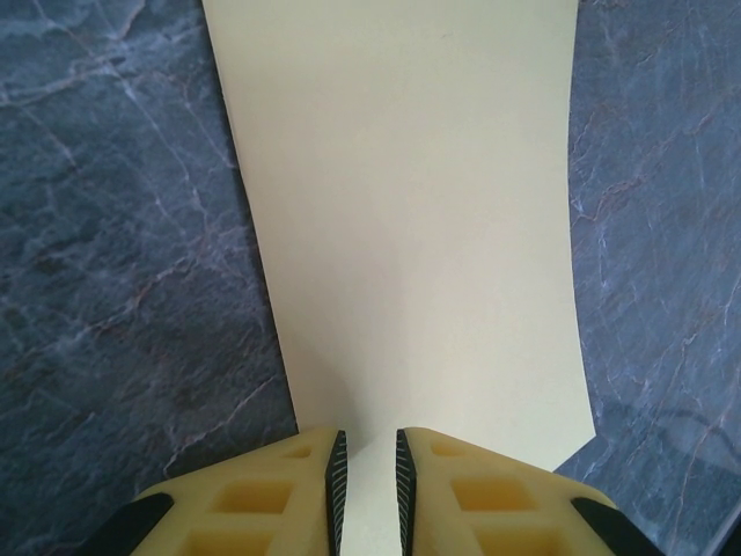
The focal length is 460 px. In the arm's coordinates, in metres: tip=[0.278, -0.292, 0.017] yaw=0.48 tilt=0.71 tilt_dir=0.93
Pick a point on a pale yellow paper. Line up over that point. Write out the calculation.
Pale yellow paper: at (400, 124)
Spot straight below the gripper: (357, 438)
Offset right in the image ≈ 0.010 m
Offset up in the image ≈ 0.065 m
Image right, in the arm's axes = (cos(yaw), sin(yaw)) = (cos(0.48), sin(0.48)) = (0.887, 0.462)
Image up, in the arm's axes = (-sin(yaw), cos(yaw)) = (-0.462, 0.887)
Move = offset right · image right + offset up · image up = 0.010 · (0.887, 0.462) + 0.065 · (-0.462, 0.887) = (-0.021, 0.062) m
New position = tip + move = (0.278, -0.292) + (-0.021, 0.062) = (0.257, -0.230) m
Length of the move = √((-0.021)² + 0.062²) = 0.065 m
Already lined up (within 0.02 m)? 0.065 ≥ 0.02, so no
